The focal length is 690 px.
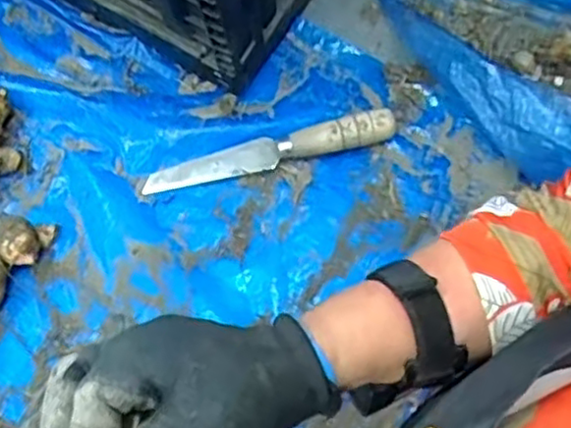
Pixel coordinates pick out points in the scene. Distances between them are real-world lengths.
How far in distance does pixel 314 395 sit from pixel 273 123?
0.998ft

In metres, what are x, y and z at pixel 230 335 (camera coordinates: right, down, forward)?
(-0.027, 0.059, 0.333)

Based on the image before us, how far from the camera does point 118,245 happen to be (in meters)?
0.539

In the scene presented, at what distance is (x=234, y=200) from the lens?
0.560 metres

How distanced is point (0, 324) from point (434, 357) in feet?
1.082

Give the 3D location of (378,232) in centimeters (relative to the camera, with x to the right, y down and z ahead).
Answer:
(7.4, 1.5, 55.5)

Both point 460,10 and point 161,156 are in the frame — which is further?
point 460,10

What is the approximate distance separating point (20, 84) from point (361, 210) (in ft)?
1.006

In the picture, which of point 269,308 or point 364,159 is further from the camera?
point 364,159

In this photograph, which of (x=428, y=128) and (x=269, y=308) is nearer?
(x=269, y=308)

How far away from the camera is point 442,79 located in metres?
0.585

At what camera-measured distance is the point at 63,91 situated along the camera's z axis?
58.2cm

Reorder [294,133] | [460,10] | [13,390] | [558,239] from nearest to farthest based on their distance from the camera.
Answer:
1. [558,239]
2. [13,390]
3. [294,133]
4. [460,10]

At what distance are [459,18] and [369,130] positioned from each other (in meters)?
0.156

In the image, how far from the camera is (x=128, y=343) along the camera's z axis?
321 mm

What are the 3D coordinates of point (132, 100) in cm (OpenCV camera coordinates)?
(-12.9, -9.5, 58.0)

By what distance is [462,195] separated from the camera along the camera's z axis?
0.571m

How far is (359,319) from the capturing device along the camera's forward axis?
0.344 m

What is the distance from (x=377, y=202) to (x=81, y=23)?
1.022 feet

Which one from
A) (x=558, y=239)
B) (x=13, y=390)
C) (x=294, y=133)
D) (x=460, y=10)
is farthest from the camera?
(x=460, y=10)

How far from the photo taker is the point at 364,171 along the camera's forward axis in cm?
57.8

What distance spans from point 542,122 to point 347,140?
0.149 m

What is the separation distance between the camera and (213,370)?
32.0cm
